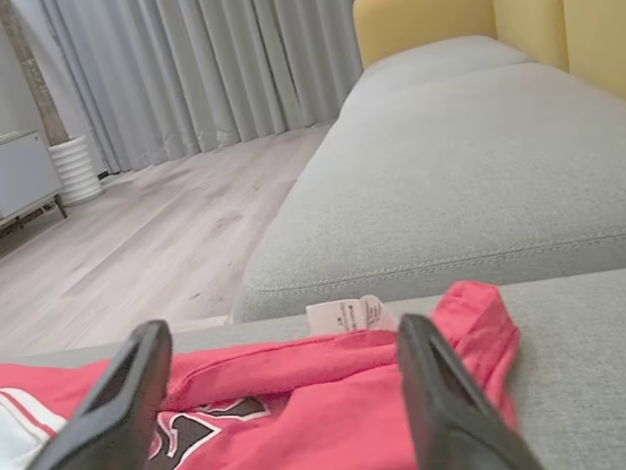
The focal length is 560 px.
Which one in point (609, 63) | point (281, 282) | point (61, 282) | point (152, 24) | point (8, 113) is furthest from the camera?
point (152, 24)

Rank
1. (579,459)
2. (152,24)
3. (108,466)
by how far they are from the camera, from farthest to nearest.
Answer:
(152,24)
(579,459)
(108,466)

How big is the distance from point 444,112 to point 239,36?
292.6 centimetres

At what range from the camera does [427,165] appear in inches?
29.13

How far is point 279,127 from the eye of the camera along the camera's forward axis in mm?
3849

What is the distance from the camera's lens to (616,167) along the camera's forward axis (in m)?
0.61

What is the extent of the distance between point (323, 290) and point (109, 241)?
6.511ft

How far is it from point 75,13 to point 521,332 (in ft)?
13.56

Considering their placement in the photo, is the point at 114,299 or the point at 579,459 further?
the point at 114,299

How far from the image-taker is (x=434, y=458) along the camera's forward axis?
0.08 m

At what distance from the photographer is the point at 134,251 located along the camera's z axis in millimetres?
2087

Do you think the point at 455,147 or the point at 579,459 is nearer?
the point at 579,459

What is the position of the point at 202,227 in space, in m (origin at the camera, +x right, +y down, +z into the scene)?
(-0.435, -0.028, 2.179)

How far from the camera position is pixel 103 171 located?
4135 millimetres

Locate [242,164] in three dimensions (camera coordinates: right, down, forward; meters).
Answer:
(-0.389, -0.378, 3.109)

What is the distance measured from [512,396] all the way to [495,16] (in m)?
2.61

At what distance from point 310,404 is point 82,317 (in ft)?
5.02

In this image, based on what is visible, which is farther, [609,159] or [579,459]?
[609,159]

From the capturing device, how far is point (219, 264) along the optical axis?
5.627 feet

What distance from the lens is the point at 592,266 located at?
0.52 m

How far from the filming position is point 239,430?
25.8 cm

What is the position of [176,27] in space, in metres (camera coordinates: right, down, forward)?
(-0.892, -1.332, 3.717)

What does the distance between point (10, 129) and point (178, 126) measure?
1.09 m
